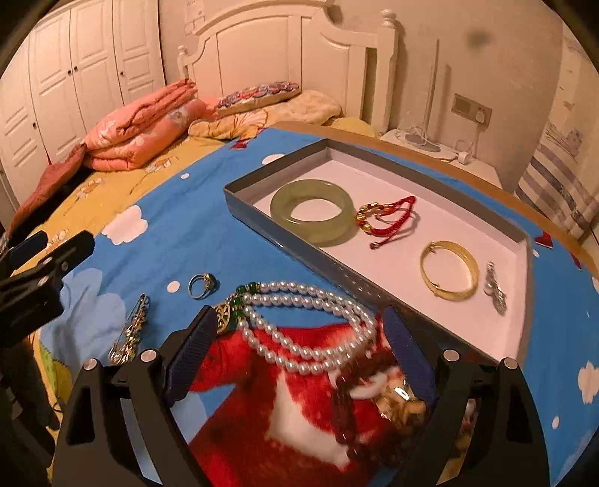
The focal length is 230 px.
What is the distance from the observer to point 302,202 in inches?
9.27

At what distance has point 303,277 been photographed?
17.7 cm

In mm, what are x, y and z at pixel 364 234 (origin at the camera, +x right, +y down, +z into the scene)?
(57, -11, 204)

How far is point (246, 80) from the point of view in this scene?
1.07m

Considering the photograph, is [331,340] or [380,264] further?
[380,264]

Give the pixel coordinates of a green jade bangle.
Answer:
(312,211)

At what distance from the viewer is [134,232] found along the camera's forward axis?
21.7 centimetres

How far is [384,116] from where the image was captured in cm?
83.5

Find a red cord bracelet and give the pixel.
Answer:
(389,215)

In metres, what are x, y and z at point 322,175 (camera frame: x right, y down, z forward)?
(0.026, -0.088, 0.276)

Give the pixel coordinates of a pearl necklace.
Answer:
(303, 322)

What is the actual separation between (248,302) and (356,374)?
0.287 feet

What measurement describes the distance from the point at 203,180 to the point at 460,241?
0.31 meters

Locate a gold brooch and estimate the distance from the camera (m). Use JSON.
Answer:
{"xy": [129, 333], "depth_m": 0.134}

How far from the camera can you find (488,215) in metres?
0.19

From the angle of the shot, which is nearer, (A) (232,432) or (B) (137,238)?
(A) (232,432)

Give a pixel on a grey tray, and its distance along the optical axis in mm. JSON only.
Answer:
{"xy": [258, 219], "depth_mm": 191}

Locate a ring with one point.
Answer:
(202, 286)

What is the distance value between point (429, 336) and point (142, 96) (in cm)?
237.8

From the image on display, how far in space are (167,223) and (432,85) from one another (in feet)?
3.12

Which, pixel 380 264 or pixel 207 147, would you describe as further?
pixel 207 147

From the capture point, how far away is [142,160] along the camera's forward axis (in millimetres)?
729

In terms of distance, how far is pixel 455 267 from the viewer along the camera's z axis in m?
0.17
